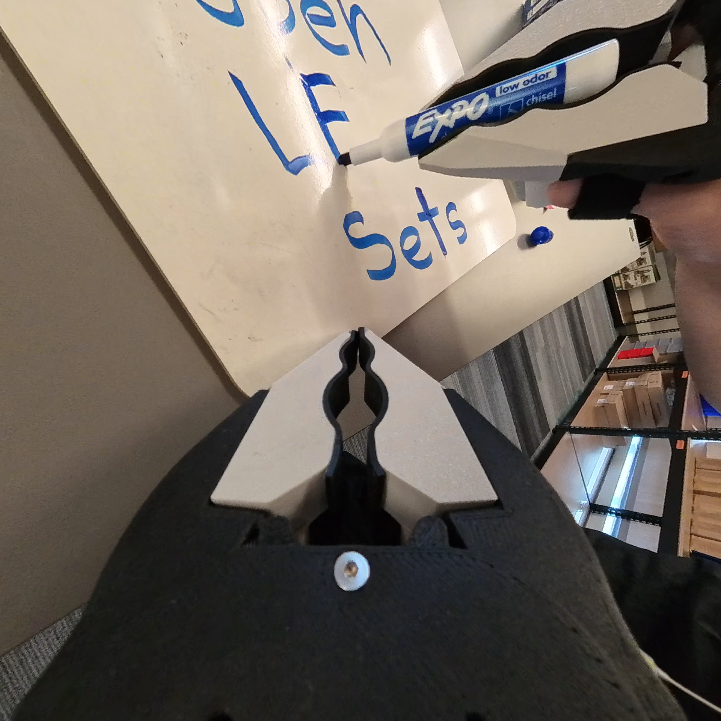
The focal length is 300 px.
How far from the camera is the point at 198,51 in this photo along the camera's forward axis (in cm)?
12.5

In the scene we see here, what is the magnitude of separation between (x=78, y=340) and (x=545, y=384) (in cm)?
252.0

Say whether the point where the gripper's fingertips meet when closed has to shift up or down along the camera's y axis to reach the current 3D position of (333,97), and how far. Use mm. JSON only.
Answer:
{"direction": "up", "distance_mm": 134}

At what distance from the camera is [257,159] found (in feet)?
0.447

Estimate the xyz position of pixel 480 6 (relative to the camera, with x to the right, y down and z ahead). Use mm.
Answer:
(129, -382, 326)

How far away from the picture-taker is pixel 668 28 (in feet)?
0.388

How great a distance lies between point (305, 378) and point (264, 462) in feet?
0.112

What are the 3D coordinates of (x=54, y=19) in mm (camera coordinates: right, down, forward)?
(-99, -110, 97)

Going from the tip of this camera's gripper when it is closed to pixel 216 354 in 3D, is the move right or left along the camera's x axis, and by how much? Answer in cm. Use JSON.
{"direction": "left", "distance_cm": 5.5}

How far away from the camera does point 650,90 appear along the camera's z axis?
11.0 cm

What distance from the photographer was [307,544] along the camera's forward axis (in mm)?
131

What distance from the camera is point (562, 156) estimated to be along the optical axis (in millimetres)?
121

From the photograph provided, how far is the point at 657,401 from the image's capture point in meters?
2.372

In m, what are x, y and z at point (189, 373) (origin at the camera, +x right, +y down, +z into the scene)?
(-0.062, 0.005, 0.110)

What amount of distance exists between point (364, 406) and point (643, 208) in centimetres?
16.2

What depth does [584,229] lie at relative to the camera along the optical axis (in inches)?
19.11

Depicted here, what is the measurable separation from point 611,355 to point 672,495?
2414mm

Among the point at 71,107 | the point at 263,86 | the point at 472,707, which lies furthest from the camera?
the point at 263,86

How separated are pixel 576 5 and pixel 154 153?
0.176 metres

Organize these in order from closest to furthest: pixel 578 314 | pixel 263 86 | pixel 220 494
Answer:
1. pixel 220 494
2. pixel 263 86
3. pixel 578 314

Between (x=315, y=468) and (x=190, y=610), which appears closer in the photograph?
(x=190, y=610)

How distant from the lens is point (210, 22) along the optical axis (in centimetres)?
13.0

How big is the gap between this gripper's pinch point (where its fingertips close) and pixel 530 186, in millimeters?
115

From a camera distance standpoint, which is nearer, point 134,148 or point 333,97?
point 134,148

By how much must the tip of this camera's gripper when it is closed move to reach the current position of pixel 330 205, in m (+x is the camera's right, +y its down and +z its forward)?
(-0.015, -0.068, 0.007)

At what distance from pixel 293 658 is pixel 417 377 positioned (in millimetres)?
75

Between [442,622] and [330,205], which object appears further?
[330,205]
